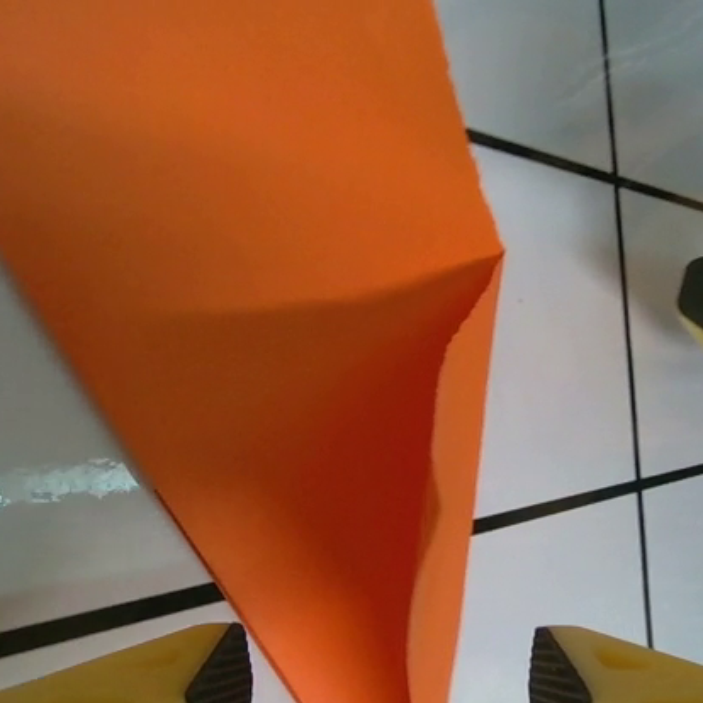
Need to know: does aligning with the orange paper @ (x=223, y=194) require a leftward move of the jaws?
Yes.
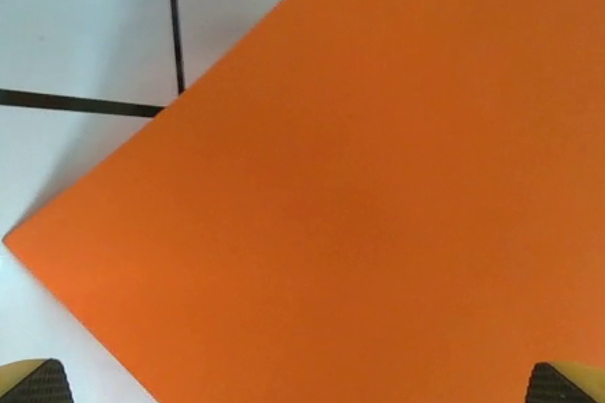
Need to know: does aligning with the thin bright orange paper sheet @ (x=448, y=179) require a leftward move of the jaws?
No.
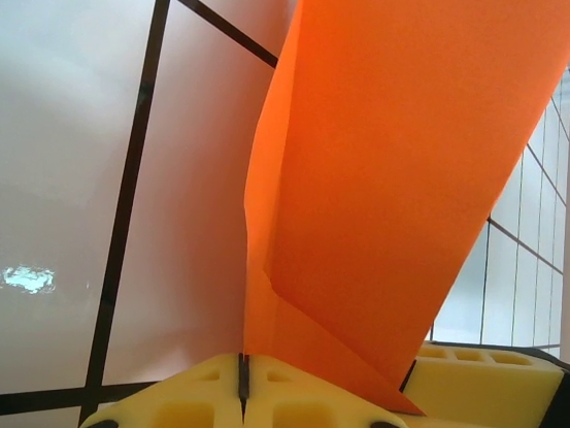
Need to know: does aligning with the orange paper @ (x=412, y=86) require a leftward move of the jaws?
No.
